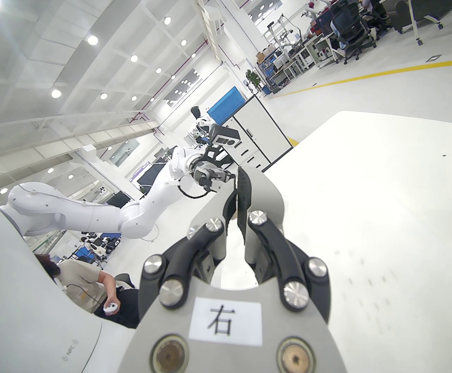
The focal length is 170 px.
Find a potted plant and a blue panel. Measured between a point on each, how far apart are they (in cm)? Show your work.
Potted plant: pixel (253, 80), depth: about 613.6 cm
Blue panel: pixel (227, 101), depth: about 238.1 cm
Offset across the image: about 266.0 cm
Depth offset = 613.6 - 238.1 = 375.5 cm
Distance = sqrt(offset across the image^2 + depth offset^2) = sqrt(266.0^2 + 375.5^2) = 460.2 cm
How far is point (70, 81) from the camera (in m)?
3.29
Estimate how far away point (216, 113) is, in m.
2.44
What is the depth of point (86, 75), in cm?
360.6
